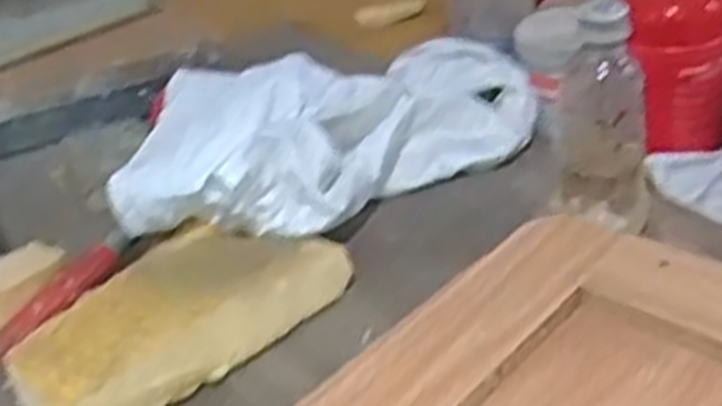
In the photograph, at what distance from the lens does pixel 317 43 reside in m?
1.129

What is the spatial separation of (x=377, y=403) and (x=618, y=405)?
0.103 meters

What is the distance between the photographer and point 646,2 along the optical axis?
0.756 m

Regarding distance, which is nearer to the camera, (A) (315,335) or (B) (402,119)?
(A) (315,335)

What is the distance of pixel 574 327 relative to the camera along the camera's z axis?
50.5 centimetres

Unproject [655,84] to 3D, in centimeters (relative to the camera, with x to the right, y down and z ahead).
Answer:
(20.7, -8.4, 76.5)

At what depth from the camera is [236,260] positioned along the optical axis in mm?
699

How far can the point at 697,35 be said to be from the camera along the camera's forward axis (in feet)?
2.511

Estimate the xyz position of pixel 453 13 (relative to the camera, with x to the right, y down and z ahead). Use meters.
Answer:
(0.082, -0.169, 0.955)

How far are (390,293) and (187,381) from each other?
0.158 meters

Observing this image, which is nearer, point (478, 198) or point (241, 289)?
point (241, 289)

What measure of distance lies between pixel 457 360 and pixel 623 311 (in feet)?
0.264

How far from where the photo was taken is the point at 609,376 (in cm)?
48.5

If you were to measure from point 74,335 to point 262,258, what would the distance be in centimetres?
13.1

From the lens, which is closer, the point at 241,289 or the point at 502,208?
the point at 241,289

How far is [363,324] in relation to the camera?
27.86 inches

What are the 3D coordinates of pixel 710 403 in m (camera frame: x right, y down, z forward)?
(0.147, 0.084, 0.467)

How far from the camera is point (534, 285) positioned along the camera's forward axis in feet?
1.733

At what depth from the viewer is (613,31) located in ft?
2.190

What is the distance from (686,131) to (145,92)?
1.495ft

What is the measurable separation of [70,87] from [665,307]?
62.0 centimetres
